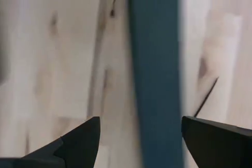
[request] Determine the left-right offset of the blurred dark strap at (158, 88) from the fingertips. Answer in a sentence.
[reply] Taken left-right from the claw, the blurred dark strap at (158, 88) is located 2.9cm to the right.
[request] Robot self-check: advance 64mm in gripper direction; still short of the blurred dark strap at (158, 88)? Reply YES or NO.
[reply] YES.
